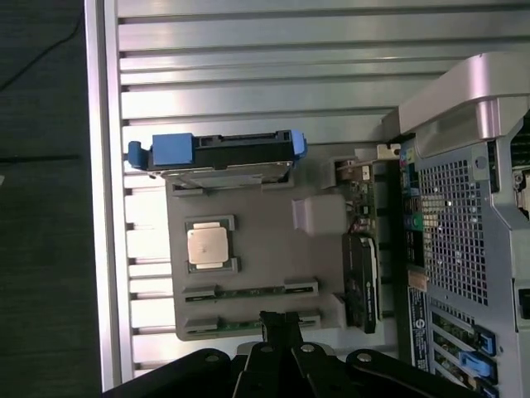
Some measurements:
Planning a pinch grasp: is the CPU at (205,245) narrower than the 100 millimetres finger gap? Yes.
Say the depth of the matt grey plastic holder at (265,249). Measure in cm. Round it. 37 centimetres.
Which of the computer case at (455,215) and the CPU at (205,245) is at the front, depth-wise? The computer case.
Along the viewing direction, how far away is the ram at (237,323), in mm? 362 millimetres.
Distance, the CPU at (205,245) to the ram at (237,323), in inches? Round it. 4 inches.
